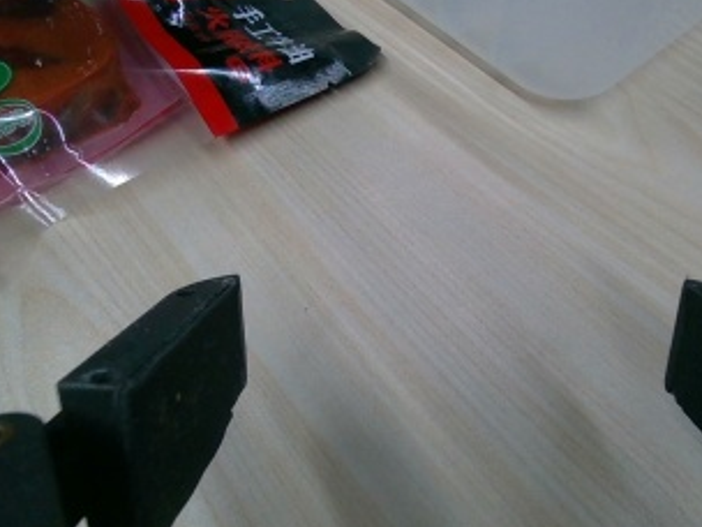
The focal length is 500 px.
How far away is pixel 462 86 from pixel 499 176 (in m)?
0.04

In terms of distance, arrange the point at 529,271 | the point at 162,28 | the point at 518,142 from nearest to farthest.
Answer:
the point at 529,271
the point at 518,142
the point at 162,28

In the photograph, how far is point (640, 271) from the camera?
0.430 ft

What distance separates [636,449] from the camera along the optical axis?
0.358 ft

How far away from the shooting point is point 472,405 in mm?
119

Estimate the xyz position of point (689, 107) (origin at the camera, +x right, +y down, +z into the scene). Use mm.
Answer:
(115, -53, 159)

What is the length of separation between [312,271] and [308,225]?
1.6 cm

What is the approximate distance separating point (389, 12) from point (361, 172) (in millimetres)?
80

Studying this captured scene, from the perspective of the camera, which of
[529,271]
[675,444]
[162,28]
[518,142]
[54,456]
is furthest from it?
[162,28]

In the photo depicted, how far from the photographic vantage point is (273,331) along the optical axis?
0.439 feet

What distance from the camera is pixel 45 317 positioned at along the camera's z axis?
0.471ft

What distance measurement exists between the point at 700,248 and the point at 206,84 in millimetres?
160

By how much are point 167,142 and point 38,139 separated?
0.04 metres

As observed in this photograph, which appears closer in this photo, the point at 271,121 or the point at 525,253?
the point at 525,253

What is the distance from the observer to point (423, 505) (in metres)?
0.11

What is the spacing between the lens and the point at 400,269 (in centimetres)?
13.9

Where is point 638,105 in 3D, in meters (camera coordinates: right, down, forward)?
(0.098, -0.054, 0.161)

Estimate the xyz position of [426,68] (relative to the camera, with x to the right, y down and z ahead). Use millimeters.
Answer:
(27, -70, 178)

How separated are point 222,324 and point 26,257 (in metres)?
0.10

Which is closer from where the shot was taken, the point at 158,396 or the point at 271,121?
the point at 158,396

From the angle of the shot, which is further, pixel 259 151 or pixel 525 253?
pixel 259 151

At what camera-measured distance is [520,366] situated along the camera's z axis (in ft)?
0.40

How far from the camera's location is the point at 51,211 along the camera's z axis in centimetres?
16.2
